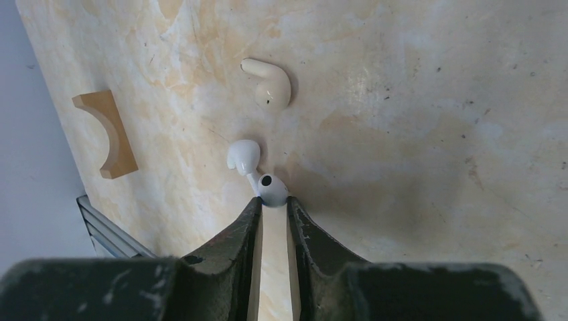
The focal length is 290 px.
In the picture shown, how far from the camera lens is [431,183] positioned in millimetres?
102

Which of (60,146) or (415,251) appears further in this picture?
(60,146)

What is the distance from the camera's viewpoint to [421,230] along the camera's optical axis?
110 mm

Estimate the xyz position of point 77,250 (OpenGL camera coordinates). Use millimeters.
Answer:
(-362, -154, -501)

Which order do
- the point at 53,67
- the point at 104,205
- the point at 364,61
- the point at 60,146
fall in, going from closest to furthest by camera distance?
the point at 364,61
the point at 53,67
the point at 104,205
the point at 60,146

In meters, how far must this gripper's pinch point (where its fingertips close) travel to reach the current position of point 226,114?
0.056

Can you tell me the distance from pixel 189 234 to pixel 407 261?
0.185 m

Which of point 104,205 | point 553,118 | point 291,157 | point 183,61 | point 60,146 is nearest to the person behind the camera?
point 553,118

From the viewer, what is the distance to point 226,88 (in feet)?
0.506

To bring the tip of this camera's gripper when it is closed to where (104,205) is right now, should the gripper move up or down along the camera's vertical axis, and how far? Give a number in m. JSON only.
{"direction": "down", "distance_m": 0.039}

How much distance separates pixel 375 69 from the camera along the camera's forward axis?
3.98 inches

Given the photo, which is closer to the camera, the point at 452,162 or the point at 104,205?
the point at 452,162

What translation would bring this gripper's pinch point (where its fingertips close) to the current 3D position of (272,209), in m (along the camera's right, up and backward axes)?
(-0.003, -0.006, -0.015)

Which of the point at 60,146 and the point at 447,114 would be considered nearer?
the point at 447,114

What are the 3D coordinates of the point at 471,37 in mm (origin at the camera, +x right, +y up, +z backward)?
(53, 36, -81)

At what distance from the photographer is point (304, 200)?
0.146m

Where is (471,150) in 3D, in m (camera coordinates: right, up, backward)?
(0.059, 0.004, -0.091)

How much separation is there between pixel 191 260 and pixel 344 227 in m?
0.082

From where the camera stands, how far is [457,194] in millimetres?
98

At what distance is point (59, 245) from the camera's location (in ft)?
1.562

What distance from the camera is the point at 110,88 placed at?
251 millimetres

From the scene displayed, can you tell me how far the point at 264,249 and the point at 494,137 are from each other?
13.7 cm

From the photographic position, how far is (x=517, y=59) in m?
0.076

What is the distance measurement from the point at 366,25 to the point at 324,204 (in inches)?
3.06

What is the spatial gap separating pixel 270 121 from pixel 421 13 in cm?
7.8

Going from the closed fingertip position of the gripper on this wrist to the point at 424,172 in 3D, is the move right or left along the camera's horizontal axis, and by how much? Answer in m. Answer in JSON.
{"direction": "right", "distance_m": 0.054}

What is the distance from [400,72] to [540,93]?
0.122ft
